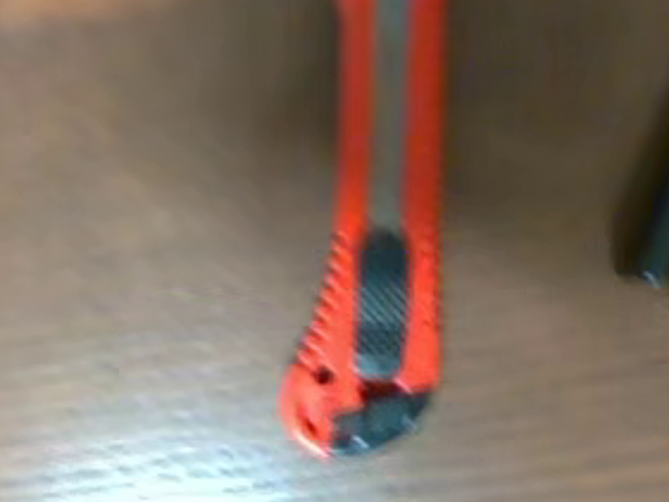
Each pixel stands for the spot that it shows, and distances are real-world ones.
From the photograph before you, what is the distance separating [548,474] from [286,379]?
0.232ft

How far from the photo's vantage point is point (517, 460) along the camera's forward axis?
0.660ft

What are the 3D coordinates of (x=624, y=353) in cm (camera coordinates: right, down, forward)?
(7.2, 2.6, 20.1)

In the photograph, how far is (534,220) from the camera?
0.201m

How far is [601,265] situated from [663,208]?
2.0 cm

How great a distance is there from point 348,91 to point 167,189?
5.4cm

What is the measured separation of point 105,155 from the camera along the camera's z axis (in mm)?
204

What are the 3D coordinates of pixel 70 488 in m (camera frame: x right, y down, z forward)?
(-0.072, 0.065, 0.204)

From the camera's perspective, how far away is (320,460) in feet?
0.663

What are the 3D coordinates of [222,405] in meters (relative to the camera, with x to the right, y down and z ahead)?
(-0.030, 0.041, 0.203)

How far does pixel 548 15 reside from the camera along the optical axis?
202mm

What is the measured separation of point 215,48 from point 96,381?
95 mm

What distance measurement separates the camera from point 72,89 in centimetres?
20.4

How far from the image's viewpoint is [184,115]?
0.668ft

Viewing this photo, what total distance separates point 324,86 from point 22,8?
0.086 meters

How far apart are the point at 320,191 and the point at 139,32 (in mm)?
65

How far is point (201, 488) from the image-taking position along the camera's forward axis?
7.98 inches

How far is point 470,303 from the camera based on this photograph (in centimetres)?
20.2
